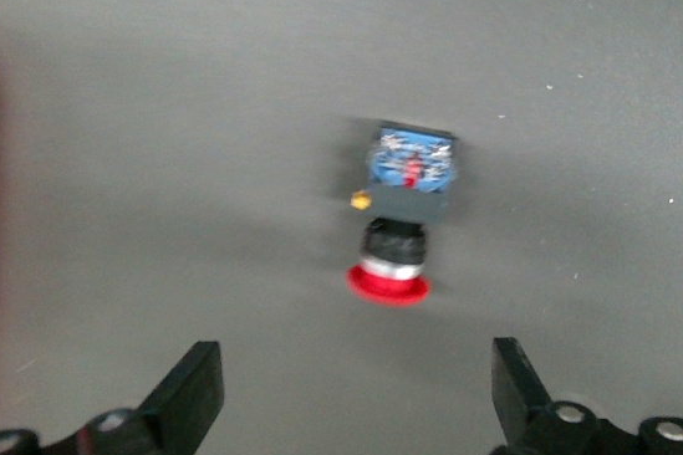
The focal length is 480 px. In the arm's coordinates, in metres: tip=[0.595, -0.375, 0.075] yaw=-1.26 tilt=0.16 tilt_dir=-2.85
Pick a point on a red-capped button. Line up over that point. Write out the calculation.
Red-capped button: at (403, 215)
Where the gripper would land: (366, 304)
Offset right in the picture ≈ 0.017 m
Offset up in the picture ≈ 0.040 m
Picture right, in the arm's axes = (cos(yaw), sin(yaw)) = (cos(-1.26), sin(-1.26)) = (0.306, -0.952)
Picture up, in the arm's axes = (-sin(yaw), cos(yaw)) = (0.952, 0.306)
Move = offset right × picture right + offset up × picture up = 0.017 × (0.306, -0.952) + 0.040 × (0.952, 0.306) = (0.043, -0.004) m
New position = tip + move = (0.595, -0.375) + (0.043, -0.004) = (0.638, -0.379) m
Length of the move = √(0.043² + (-0.004)²) = 0.043 m
Lined up to begin with (within 0.02 m)? 0.043 ≥ 0.02, so no
